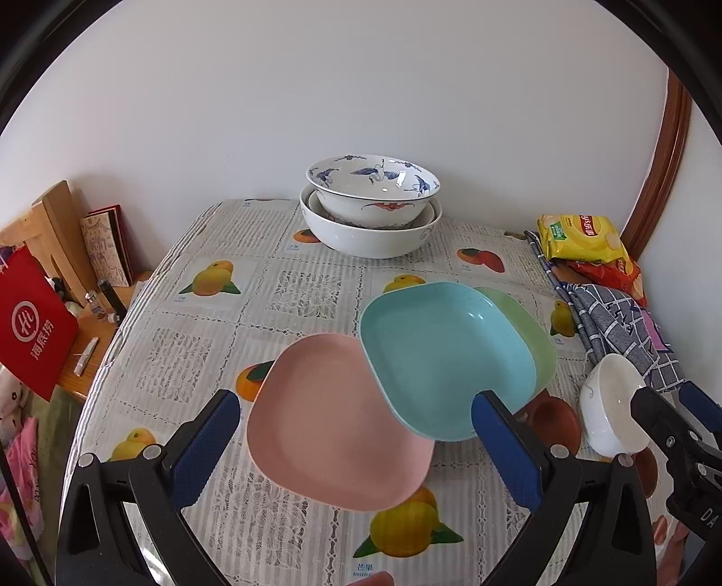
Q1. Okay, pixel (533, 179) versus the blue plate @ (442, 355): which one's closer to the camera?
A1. blue plate @ (442, 355)

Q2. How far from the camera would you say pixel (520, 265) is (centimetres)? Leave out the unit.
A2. 40.3

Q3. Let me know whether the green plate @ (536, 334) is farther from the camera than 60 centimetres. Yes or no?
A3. No

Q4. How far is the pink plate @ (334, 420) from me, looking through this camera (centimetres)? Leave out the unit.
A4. 21.8

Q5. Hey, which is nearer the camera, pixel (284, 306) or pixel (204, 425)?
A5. pixel (204, 425)

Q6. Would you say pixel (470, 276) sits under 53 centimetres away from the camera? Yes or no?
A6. Yes

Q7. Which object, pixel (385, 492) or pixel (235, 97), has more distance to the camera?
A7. pixel (235, 97)

